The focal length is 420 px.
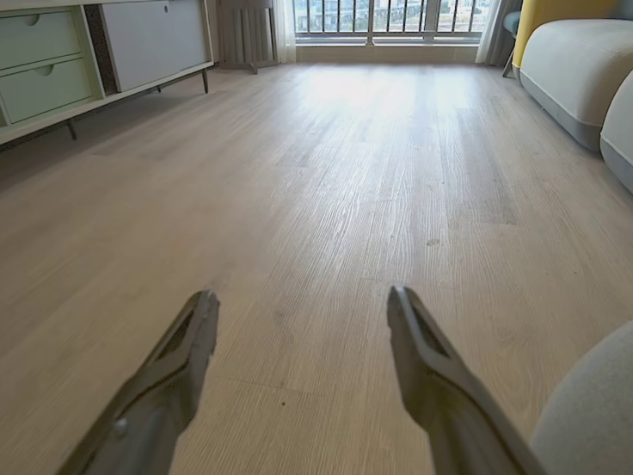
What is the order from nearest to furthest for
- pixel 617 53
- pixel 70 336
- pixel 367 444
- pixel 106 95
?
pixel 367 444 → pixel 70 336 → pixel 617 53 → pixel 106 95

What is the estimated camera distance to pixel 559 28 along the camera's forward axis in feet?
5.956

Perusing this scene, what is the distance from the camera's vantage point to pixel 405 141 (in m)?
1.605

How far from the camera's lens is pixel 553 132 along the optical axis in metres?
1.632

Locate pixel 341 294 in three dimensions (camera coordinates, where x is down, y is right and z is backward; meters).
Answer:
(0.110, 0.048, -0.820)

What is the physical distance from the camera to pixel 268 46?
3074 mm

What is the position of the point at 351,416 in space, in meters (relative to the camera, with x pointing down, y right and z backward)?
(0.245, 0.047, -0.589)

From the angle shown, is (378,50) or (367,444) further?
(378,50)

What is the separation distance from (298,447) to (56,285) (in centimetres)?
62.9

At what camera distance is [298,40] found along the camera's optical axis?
3380 millimetres

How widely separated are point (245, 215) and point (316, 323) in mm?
462

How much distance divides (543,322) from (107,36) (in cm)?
171.0

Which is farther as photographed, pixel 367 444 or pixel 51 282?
pixel 51 282

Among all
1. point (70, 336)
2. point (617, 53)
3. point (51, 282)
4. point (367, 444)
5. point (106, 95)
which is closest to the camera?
point (367, 444)

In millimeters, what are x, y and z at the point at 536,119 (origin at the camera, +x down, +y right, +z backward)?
(-497, 922, -1808)

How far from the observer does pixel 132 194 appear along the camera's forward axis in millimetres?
1253

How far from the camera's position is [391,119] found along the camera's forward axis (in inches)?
73.46

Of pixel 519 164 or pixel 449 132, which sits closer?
pixel 519 164

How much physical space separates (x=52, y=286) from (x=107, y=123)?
134.1cm

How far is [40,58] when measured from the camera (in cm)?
132.5

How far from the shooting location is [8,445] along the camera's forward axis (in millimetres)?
550

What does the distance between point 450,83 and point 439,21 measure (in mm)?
1086

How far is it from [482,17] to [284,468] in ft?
11.438
